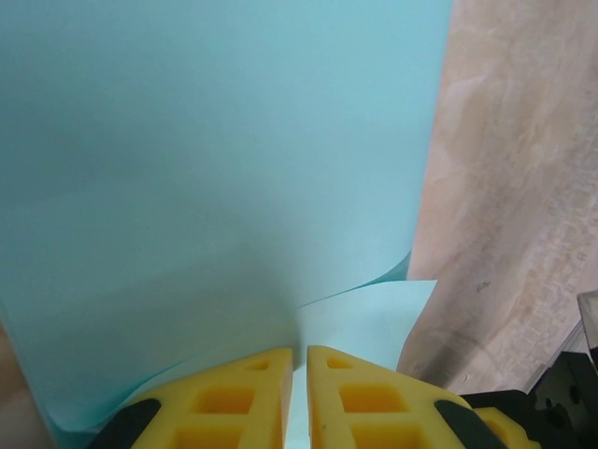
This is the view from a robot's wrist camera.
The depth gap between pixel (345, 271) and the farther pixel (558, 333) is 12.0 inches.
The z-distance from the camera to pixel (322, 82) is 2.7 inches.
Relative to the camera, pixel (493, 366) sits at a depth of 9.7 inches.
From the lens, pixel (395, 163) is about 3.6 inches away.
